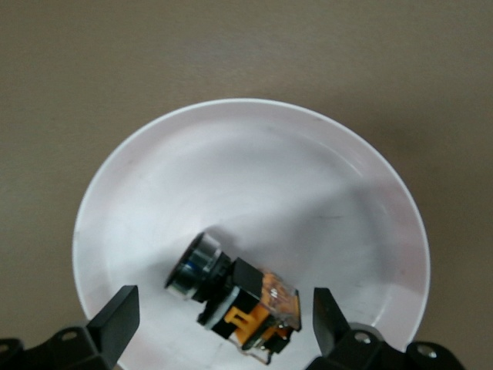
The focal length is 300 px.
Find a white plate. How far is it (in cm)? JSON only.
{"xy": [300, 200], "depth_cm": 16.2}
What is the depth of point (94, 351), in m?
0.100
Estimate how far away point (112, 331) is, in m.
0.121
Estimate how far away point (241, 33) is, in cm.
14.7
